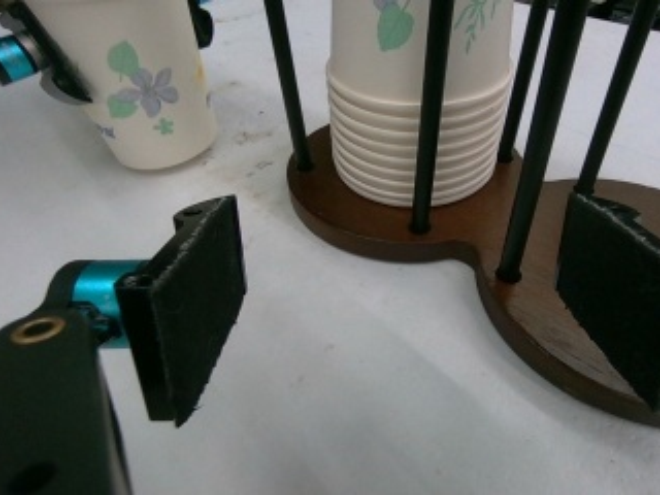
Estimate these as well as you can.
How far from the camera would you say the surface at (x=514, y=423) is in metres? 0.123 meters
Is the surface at (x=656, y=184) farther from the camera than the surface at (x=248, y=93), or is it the other way around? the surface at (x=248, y=93)
From where this photo was taken, how far away is the surface at (x=141, y=79) in metres? 0.192 meters
